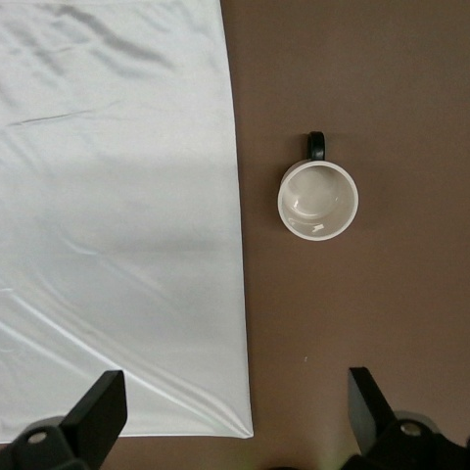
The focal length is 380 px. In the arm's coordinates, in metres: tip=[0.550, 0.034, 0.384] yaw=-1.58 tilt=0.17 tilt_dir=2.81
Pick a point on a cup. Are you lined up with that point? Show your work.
Cup: pixel (317, 196)
Going straight down, the gripper lands at: (266, 203)
Error right in the picture ≈ 0.071 m
Error up in the picture ≈ 0.010 m
Picture right, in the arm's axes = (cos(yaw), sin(yaw)) = (cos(-1.58), sin(-1.58)) = (-0.009, -1.000)
Picture up, in the arm's axes = (-sin(yaw), cos(yaw)) = (1.000, -0.009)
Move = error right × picture right + error up × picture up = 0.071 × (-0.009, -1.000) + 0.010 × (1.000, -0.009) = (0.009, -0.071) m
Goal = tip + move = (0.550, 0.034) + (0.009, -0.071) = (0.559, -0.037) m
Distance to move = √(0.009² + (-0.071)²) = 0.072 m
Lined up (within 0.02 m)? 0.072 ≥ 0.02, so no
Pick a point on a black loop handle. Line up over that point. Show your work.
Black loop handle: pixel (315, 137)
Going straight down, the gripper lands at: (266, 203)
Error right in the picture ≈ 0.062 m
Error up in the picture ≈ 0.091 m
Picture right, in the arm's axes = (cos(yaw), sin(yaw)) = (cos(-1.58), sin(-1.58)) = (-0.009, -1.000)
Picture up, in the arm's axes = (-sin(yaw), cos(yaw)) = (1.000, -0.009)
Move = error right × picture right + error up × picture up = 0.062 × (-0.009, -1.000) + 0.091 × (1.000, -0.009) = (0.090, -0.063) m
Goal = tip + move = (0.550, 0.034) + (0.090, -0.063) = (0.640, -0.029) m
Distance to move = √(0.090² + (-0.063)²) = 0.110 m
Lined up before the move (within 0.02 m)? 0.110 ≥ 0.02, so no
